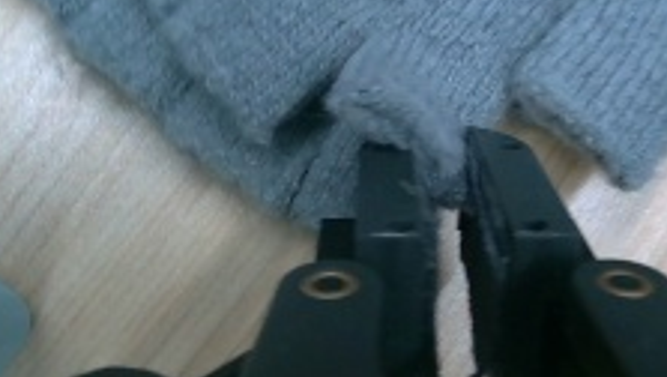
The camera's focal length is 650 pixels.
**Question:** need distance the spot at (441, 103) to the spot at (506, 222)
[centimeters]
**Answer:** 2.5 cm

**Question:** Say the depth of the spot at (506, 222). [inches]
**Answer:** 3.1 in

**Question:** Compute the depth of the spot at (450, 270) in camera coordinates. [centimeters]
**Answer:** 10.5 cm

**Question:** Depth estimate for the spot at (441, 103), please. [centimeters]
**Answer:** 9.6 cm

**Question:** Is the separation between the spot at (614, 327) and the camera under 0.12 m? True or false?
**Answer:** true

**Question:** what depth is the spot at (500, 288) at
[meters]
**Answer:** 0.077 m

